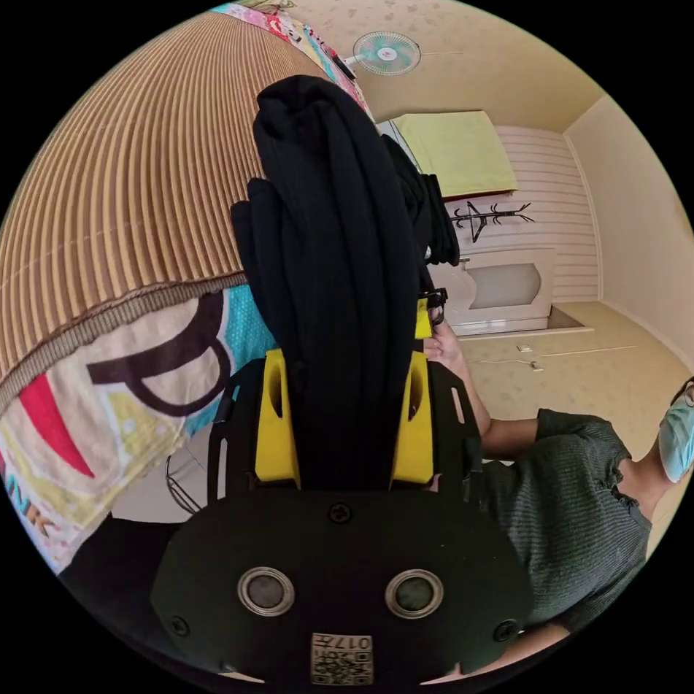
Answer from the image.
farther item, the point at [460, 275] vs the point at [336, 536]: the point at [460, 275]
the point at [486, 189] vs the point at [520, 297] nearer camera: the point at [486, 189]
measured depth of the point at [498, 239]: 5.9 feet
